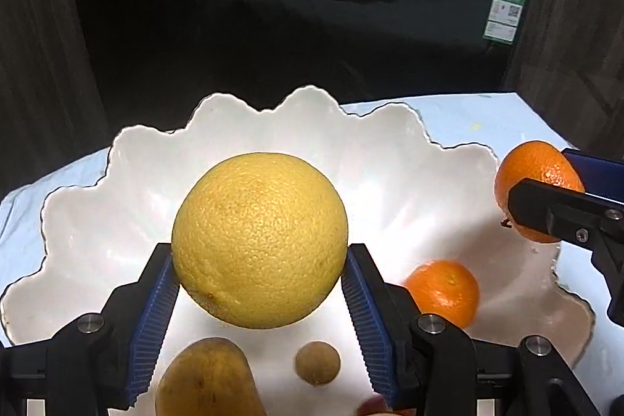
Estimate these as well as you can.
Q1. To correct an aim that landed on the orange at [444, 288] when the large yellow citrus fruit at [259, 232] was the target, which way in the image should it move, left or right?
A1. left

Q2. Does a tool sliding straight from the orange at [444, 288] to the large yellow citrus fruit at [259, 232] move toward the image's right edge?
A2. no

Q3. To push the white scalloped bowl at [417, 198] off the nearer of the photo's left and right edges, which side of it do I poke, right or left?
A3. left

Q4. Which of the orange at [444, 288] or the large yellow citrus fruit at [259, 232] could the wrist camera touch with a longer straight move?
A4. the orange

